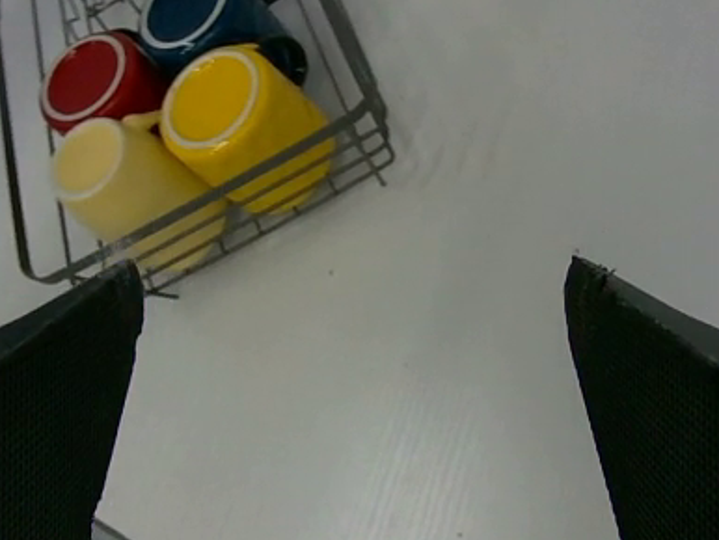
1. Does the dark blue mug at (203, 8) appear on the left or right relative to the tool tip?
left
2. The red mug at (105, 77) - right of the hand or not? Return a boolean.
false
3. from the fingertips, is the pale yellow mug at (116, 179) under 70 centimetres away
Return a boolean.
true
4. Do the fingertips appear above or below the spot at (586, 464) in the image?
above
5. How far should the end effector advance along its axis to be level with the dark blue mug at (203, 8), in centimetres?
32.2 centimetres
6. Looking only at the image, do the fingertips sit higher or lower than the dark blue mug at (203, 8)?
lower
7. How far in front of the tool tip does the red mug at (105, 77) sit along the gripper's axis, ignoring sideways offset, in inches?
11.5 inches
